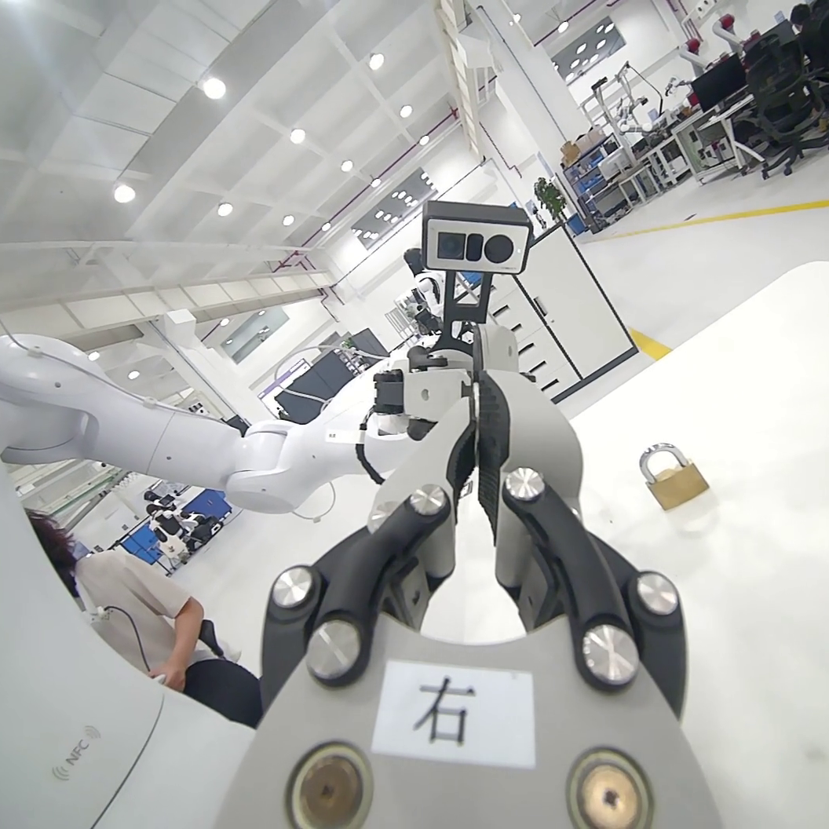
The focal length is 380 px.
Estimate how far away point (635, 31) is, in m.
5.17
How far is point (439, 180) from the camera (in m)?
6.08
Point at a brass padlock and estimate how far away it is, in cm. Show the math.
Position in the image: (672, 487)
Edge pixels: (649, 488), (689, 461)
Apparent size = sqrt((689 - 649)^2 + (488 - 461)^2) = 48 px
True size ≈ 4.0 cm
Depth = focal length * true size / apparent size = 380 * 4.0 / 48 = 31.7 cm
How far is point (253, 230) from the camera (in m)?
5.37
